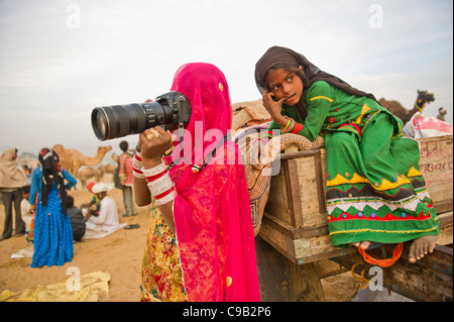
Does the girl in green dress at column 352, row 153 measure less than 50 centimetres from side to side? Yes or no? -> Yes
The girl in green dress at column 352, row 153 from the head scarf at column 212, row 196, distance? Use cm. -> 50.8 centimetres
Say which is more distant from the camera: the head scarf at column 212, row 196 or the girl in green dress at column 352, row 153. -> The girl in green dress
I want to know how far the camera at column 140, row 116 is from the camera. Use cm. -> 79.8 centimetres
